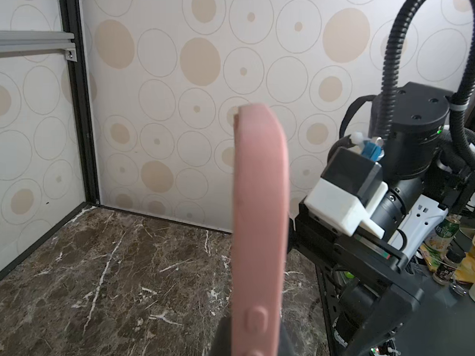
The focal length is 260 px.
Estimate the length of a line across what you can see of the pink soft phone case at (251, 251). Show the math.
Actual size ≈ 1.2 cm
Endpoints: (231, 251), (285, 252)
Size in the image = √((285 − 231)² + (252 − 251)²) = 54 px
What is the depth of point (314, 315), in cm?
59.9
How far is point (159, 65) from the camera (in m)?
0.671
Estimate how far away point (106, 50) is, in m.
0.669
